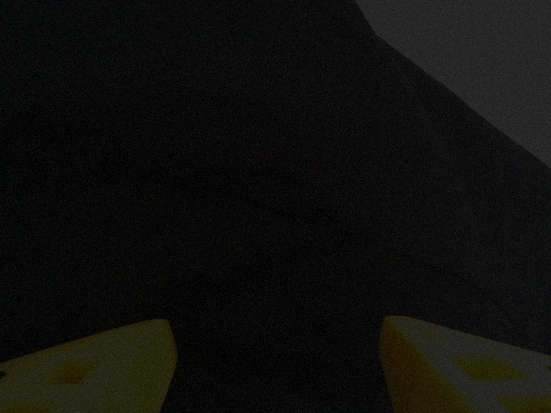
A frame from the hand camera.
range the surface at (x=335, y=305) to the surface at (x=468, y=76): 11.8 centimeters
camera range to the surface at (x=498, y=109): 15.4 centimeters
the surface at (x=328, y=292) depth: 10.3 centimeters
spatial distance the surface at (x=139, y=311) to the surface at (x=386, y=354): 6.5 centimeters
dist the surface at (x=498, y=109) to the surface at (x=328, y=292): 12.3 centimeters
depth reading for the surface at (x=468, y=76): 14.6 centimeters
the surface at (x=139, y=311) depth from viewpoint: 8.4 centimeters
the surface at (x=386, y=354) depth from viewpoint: 8.9 centimeters
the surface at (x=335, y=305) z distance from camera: 10.3 centimeters
